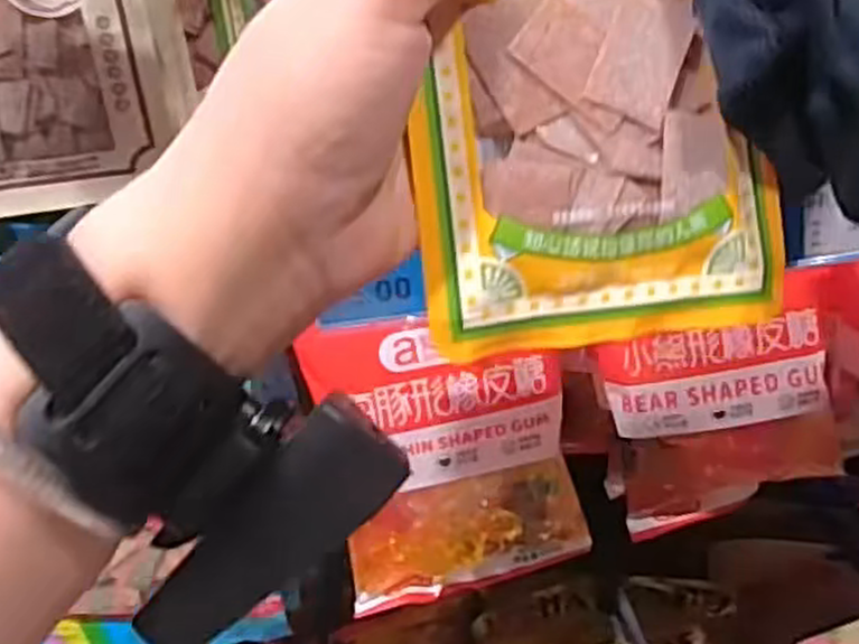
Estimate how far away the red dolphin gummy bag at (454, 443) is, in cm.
40.9
